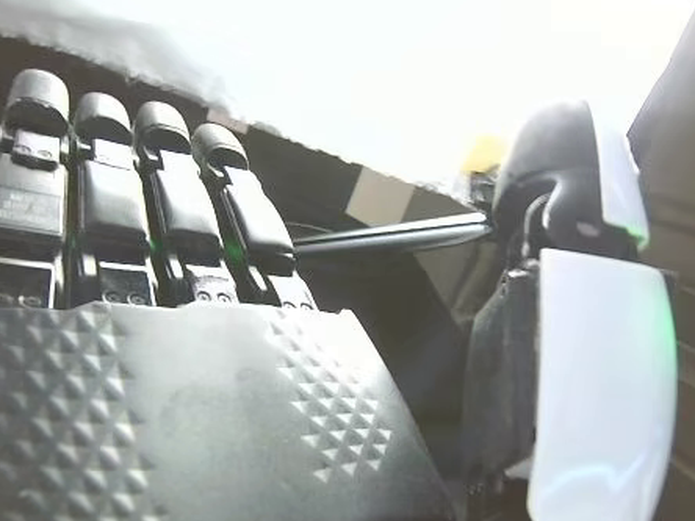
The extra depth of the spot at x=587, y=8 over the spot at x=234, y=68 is 0.125 meters.
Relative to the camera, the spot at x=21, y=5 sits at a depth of 0.415 meters.
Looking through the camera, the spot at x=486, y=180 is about 0.447 meters away.
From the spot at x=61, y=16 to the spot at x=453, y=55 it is 0.386 meters.
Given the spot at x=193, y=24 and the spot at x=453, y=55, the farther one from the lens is the spot at x=453, y=55.
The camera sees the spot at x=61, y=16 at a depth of 0.434 meters.
